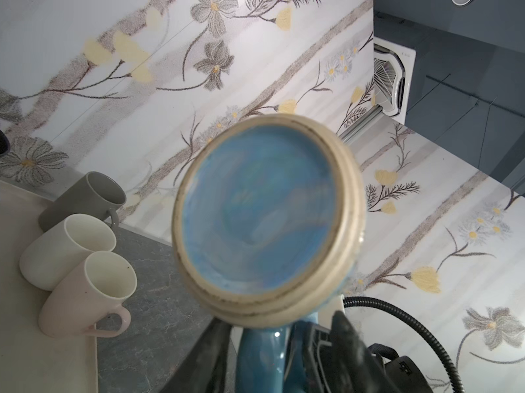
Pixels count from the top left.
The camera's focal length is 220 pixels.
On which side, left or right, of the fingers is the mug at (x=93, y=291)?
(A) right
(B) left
(B)

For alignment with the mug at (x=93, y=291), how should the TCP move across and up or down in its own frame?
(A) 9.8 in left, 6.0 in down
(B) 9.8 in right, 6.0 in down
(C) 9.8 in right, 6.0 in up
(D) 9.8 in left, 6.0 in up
(A)

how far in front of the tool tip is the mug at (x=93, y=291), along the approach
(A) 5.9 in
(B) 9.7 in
(A)

